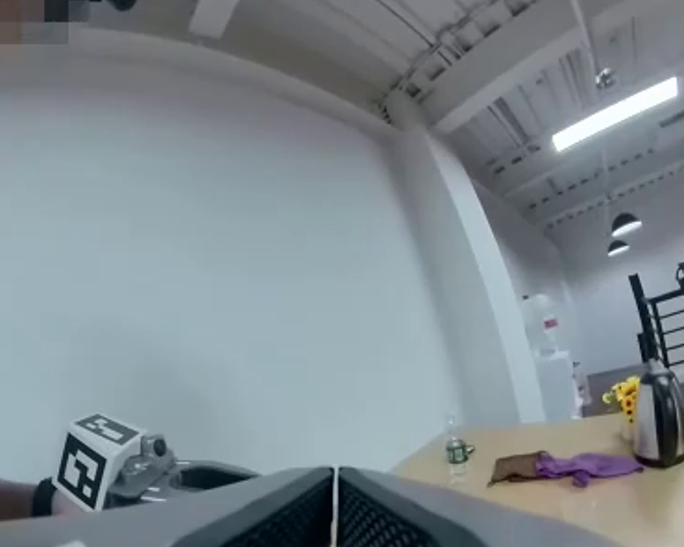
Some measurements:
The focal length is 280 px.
Operator: Is the point at (113, 459) more remote from the camera than the point at (211, 337)?
Robot: no
Operator: Is the point at (294, 222) more remote from the camera than the point at (492, 340)?
Robot: no
Operator: Is the point at (494, 427) more remote from the camera than the point at (328, 174)?
Robot: no
Operator: What distance is the point at (581, 315) from the camera at? Round it. Say it as you would aloud.
Robot: four hundred forty-five centimetres
Operator: What's the 3D distance the point at (211, 337) to the point at (581, 315)? Round it. Say it as you would aloud.
Robot: six hundred twenty-six centimetres
